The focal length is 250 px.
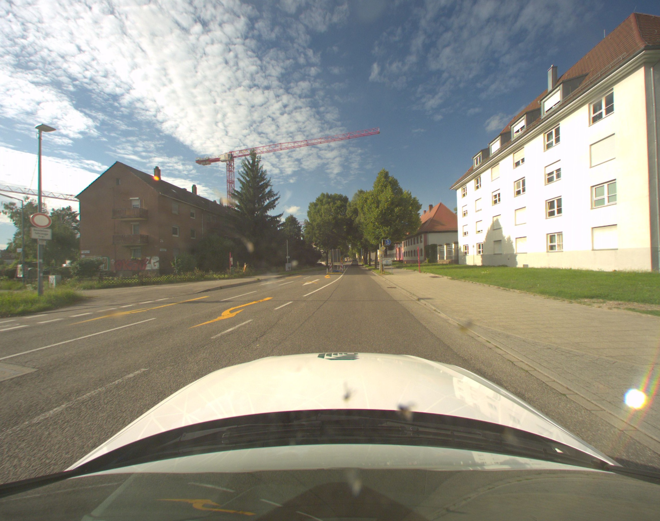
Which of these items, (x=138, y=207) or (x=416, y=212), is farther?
(x=138, y=207)

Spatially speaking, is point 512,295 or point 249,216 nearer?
point 512,295

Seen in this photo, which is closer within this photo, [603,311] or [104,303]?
[603,311]

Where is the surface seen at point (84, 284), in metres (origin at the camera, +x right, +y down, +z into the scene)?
(-17.38, 1.75, 17.18)

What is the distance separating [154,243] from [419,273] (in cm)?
2863

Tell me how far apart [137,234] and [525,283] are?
33574 mm

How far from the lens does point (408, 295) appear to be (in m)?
11.1

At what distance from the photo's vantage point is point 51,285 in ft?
60.9

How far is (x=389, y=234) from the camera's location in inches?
1019

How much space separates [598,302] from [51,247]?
60.3 meters

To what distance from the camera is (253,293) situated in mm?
11980

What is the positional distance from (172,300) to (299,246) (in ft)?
157

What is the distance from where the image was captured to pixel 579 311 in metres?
6.47

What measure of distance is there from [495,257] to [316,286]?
22.8m

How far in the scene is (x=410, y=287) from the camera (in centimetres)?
1333

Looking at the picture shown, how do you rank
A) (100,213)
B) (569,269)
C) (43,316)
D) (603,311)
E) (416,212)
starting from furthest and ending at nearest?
1. (100,213)
2. (416,212)
3. (569,269)
4. (43,316)
5. (603,311)

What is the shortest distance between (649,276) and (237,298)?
19.0 m

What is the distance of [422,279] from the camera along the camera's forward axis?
17467 mm

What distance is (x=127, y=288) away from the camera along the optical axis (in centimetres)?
1640

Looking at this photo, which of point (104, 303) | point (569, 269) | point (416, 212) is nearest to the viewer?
point (104, 303)

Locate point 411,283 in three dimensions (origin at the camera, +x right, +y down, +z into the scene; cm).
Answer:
(491, 150, 1575)

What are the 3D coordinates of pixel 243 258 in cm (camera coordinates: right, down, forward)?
(-1363, -4, 3695)

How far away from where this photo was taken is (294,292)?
12.1 m
